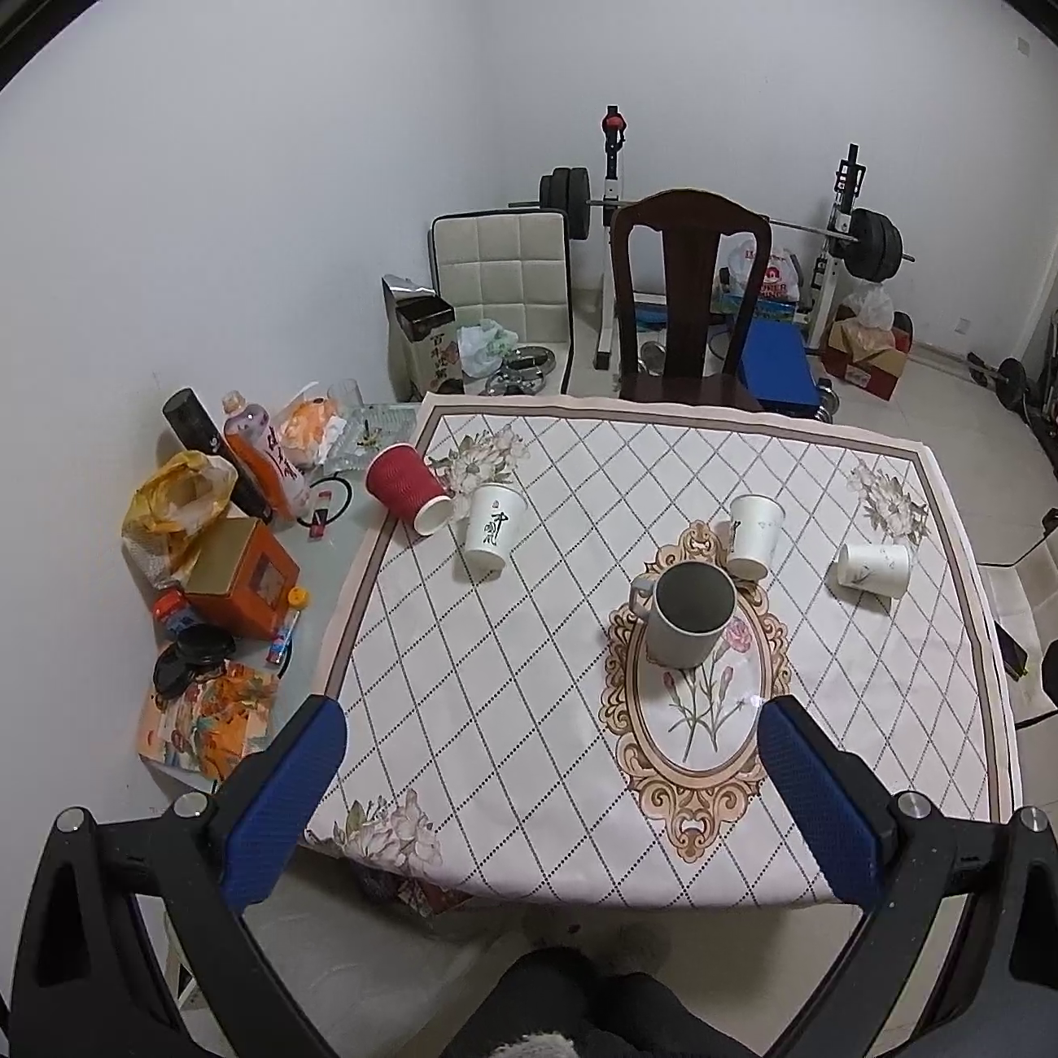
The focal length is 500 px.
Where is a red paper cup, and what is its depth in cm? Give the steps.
Position in the image: (403, 483)
Edges: (390, 511), (430, 470)
Apparent size = sqrt((430 - 390)**2 + (511 - 470)**2) = 57 px
Actual size ~ 7.5 cm
Depth = focal length * actual size / apparent size = 500 * 7.5 / 57 = 65.8 cm
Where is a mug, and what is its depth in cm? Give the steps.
Position in the image: (688, 611)
Edges: (646, 628), (735, 600)
Apparent size = sqrt((735 - 646)**2 + (628 - 600)**2) = 93 px
Actual size ~ 9.4 cm
Depth = focal length * actual size / apparent size = 500 * 9.4 / 93 = 50.5 cm
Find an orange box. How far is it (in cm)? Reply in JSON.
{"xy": [240, 582], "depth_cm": 50.5}
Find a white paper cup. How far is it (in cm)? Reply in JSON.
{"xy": [755, 516], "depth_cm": 55.8}
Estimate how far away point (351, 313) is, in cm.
93.6
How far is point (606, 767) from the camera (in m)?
0.471
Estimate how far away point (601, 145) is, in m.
1.559
